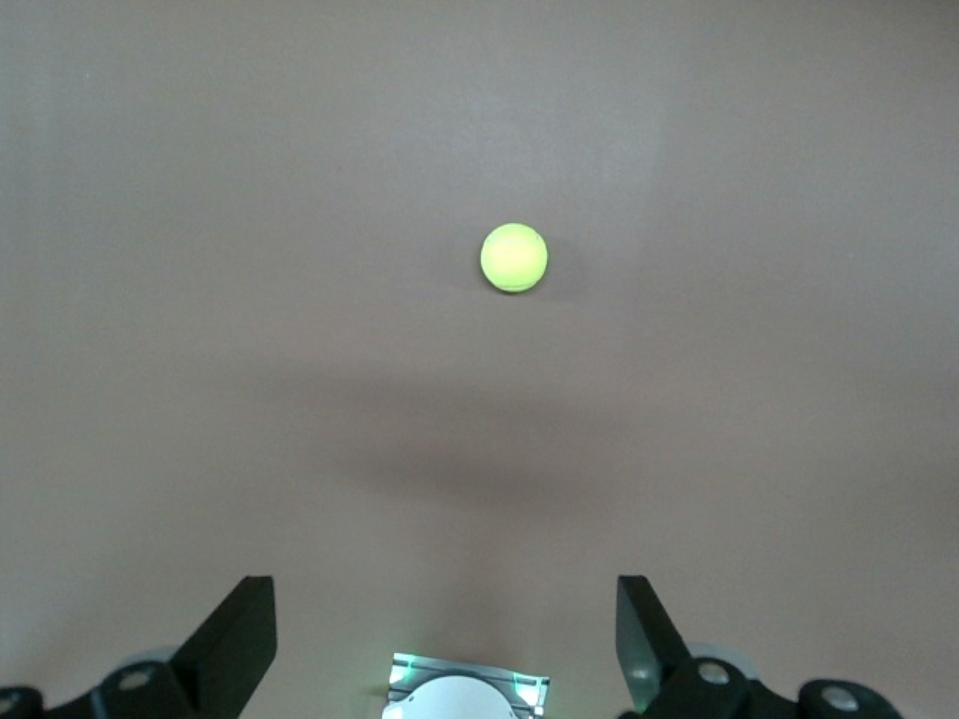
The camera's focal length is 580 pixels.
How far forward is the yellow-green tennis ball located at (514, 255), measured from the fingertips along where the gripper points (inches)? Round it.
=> 16 inches.
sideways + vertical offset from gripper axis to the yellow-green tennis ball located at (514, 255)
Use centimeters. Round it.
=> 4 centimeters right, then 13 centimeters up.
